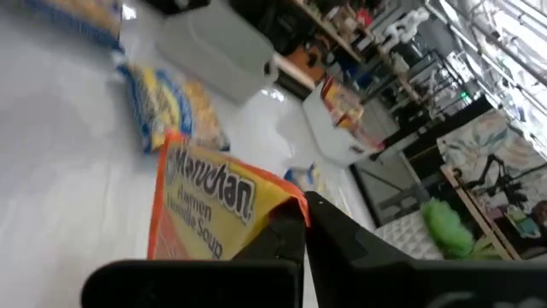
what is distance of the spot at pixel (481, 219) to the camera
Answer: 216.1 centimetres
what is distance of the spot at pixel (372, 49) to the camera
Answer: 356.6 centimetres
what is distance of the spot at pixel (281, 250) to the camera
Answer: 6.2 centimetres
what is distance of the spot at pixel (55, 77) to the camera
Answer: 26.3 centimetres
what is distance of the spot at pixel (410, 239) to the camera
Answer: 44.0 centimetres
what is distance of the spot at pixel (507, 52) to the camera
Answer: 418.0 centimetres
